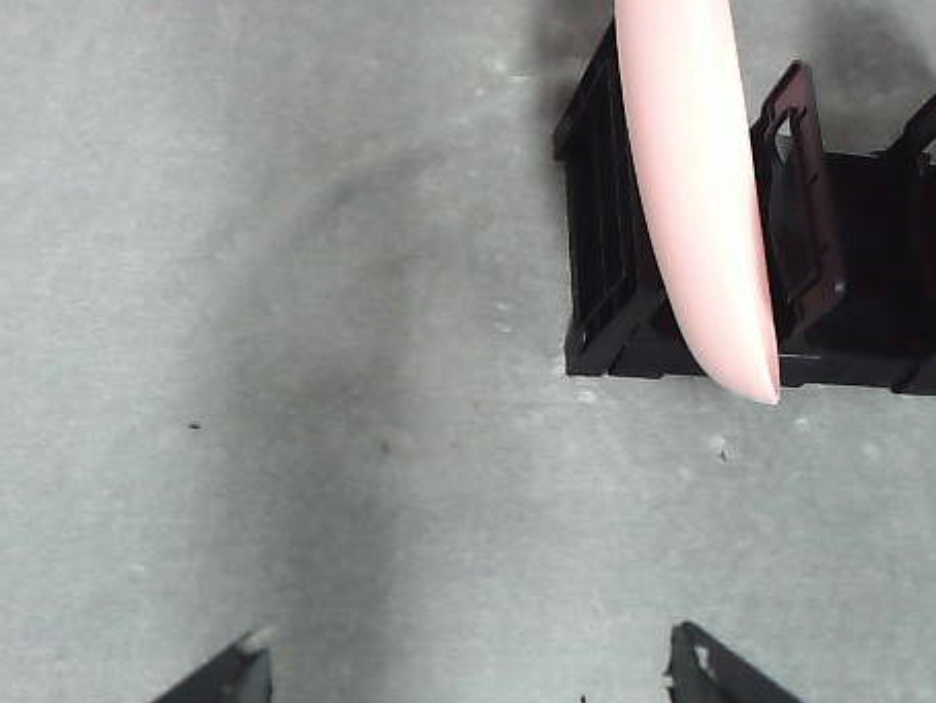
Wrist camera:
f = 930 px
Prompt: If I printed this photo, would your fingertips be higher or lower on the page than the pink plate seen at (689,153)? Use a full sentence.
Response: The fingertips are lower in the photo.

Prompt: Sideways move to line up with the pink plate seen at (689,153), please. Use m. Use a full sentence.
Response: Lining my fingers up with the pink plate seen at (689,153) takes a sideways move of 0.062 metres to the right.

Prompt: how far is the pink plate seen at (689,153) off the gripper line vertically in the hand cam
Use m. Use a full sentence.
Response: The gripper's vertical error to the pink plate seen at (689,153), expressed in its own frame, is 0.051 metres up.

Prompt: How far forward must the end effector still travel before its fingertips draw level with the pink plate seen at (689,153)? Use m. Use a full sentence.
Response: Ignoring sideways offset, the pink plate seen at (689,153) is ahead of the fingertips along the approach axis by 0.180 metres.

